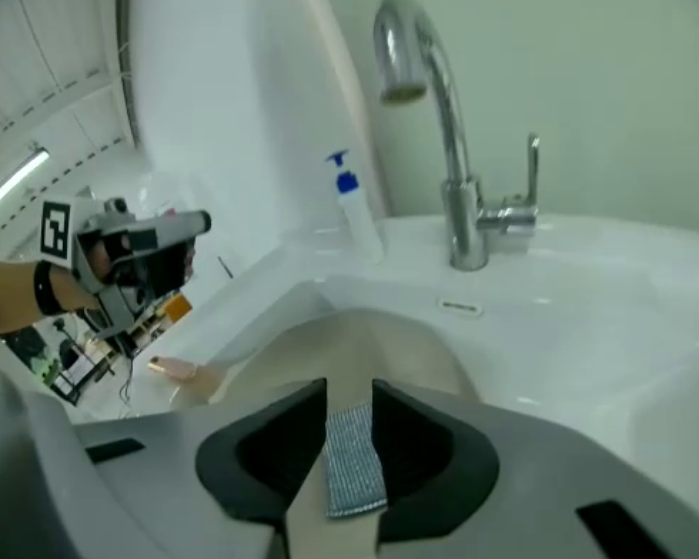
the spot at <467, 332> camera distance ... 10 inches
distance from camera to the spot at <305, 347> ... 13 inches
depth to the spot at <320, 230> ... 19 inches
